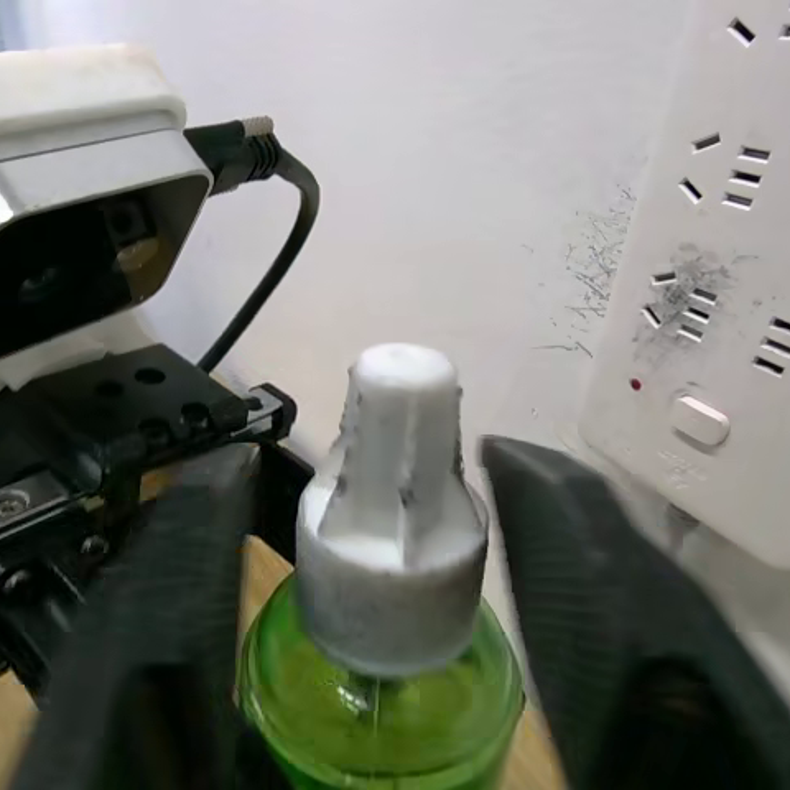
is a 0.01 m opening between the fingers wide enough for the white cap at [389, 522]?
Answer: no
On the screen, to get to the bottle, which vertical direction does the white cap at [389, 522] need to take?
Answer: down
